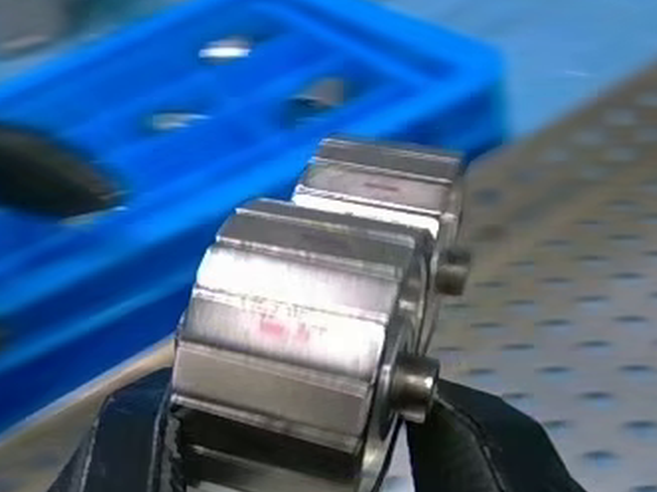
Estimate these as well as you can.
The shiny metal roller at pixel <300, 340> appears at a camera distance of 8 cm.
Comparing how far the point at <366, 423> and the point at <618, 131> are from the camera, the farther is the point at <618, 131>.
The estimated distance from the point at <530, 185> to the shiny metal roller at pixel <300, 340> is 21 cm.
